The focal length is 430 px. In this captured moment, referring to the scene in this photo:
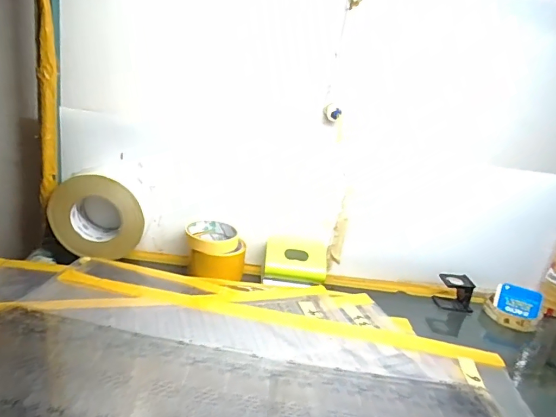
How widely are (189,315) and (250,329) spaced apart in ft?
0.272

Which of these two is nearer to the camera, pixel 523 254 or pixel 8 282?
pixel 8 282

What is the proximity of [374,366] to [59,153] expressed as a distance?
563 millimetres

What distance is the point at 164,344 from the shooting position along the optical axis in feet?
1.640

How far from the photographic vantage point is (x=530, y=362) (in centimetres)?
80.7

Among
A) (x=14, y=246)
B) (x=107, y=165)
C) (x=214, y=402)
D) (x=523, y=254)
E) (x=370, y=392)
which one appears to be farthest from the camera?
(x=523, y=254)

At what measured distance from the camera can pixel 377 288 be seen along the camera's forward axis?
2.495 ft

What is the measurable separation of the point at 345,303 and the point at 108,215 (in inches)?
16.17

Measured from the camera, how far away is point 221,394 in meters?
0.438

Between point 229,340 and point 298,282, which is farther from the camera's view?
point 298,282

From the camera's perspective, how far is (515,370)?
32.25 inches

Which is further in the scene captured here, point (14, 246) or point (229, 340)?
point (14, 246)

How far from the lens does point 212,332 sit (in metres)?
0.536

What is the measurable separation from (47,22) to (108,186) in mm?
242

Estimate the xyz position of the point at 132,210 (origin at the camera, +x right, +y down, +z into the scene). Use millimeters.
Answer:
(-225, 4, 649)

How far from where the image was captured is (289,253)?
0.697 m

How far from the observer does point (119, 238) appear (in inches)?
26.50

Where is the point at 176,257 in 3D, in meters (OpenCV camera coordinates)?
(-0.172, 0.084, 0.718)

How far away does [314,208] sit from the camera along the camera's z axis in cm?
76.3

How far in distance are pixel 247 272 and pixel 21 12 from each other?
0.536 m

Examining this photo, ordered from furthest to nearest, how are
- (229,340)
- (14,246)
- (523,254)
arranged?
(523,254) → (14,246) → (229,340)

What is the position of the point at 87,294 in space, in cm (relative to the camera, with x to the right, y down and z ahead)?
(-25.7, 11.5, 56.5)

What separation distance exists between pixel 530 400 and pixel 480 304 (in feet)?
1.038
